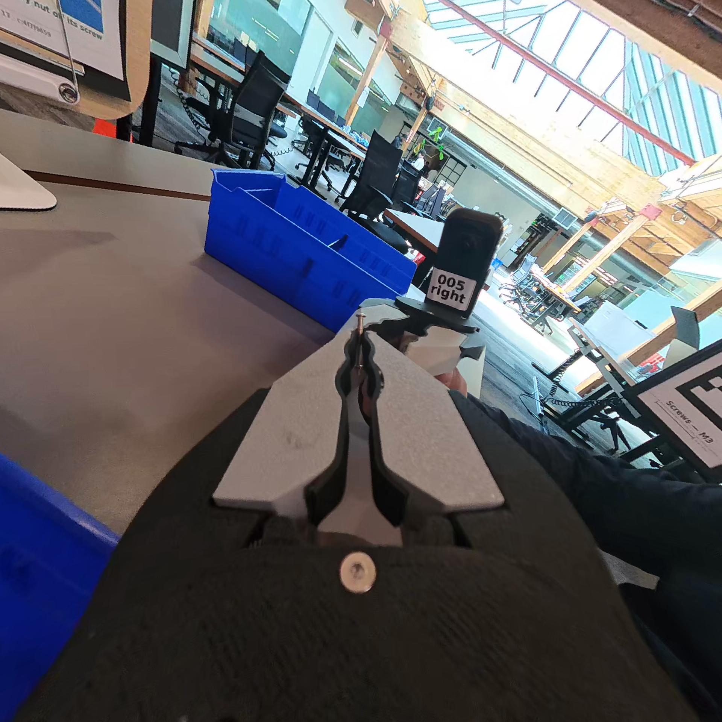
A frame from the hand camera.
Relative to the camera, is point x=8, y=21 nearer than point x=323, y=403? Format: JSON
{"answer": false}
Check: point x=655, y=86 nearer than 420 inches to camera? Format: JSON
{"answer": true}
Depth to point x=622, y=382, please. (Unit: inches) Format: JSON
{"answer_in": 87.4}
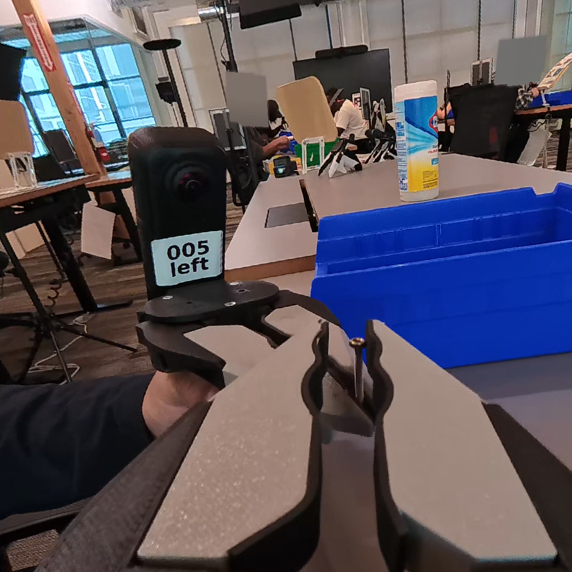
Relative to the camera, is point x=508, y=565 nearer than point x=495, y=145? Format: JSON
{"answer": true}
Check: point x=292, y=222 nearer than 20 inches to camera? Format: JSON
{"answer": false}
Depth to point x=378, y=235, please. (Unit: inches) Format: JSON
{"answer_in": 19.5}
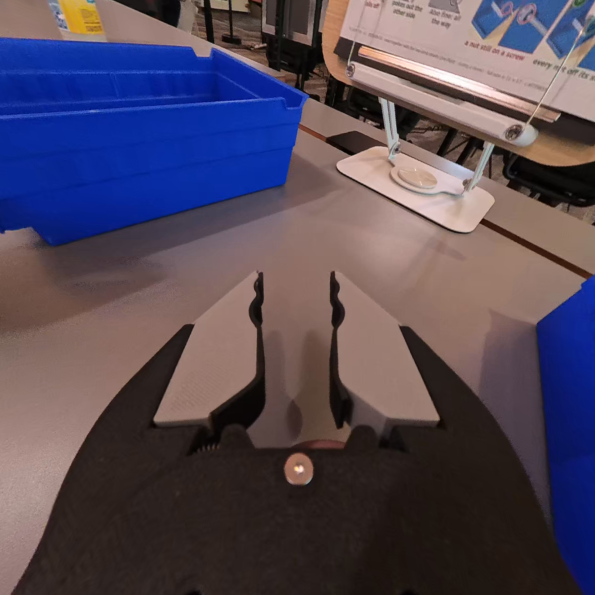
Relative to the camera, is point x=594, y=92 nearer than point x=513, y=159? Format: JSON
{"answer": true}
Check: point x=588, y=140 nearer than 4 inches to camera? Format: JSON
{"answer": false}
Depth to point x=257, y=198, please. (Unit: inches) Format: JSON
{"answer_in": 12.6}
